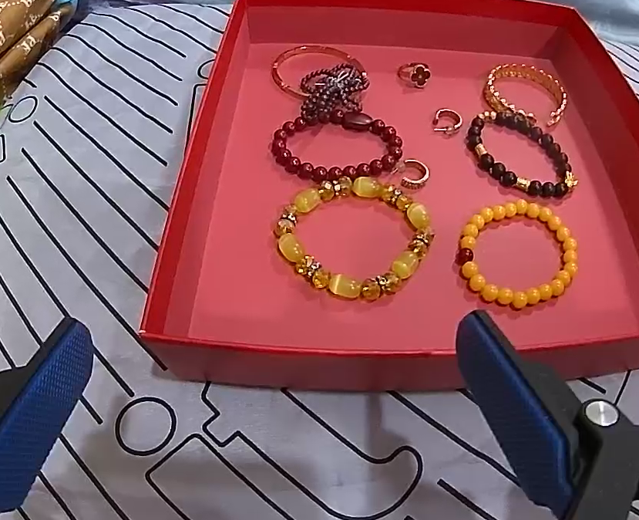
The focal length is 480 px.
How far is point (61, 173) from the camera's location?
0.792 feet

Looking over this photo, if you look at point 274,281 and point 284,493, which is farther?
point 274,281

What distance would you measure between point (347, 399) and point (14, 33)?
36.0 centimetres

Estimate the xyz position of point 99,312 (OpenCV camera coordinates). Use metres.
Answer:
(-0.100, 0.027, 0.201)

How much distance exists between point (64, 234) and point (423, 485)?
20.7 centimetres

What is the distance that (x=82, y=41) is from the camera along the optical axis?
1.014 ft

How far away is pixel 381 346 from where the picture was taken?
197mm

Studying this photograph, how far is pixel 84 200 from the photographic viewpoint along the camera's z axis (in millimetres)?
232

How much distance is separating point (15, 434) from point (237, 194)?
18.3cm

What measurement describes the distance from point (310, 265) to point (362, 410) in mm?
68

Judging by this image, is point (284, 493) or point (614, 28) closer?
point (284, 493)

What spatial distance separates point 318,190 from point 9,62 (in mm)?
279

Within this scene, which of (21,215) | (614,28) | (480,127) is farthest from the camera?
(614,28)

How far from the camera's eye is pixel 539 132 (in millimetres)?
258

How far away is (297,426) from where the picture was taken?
181mm

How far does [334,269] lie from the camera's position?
0.216 meters

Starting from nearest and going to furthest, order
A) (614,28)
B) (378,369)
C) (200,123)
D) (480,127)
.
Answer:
(378,369) → (200,123) → (480,127) → (614,28)

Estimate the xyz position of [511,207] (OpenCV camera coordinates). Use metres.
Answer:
(0.099, -0.024, 0.229)

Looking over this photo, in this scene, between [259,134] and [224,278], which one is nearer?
[224,278]

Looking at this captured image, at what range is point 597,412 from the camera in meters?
0.072

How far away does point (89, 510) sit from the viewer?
0.156 metres

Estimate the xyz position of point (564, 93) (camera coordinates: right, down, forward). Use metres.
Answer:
(0.168, -0.103, 0.273)

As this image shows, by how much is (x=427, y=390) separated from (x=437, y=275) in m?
0.055
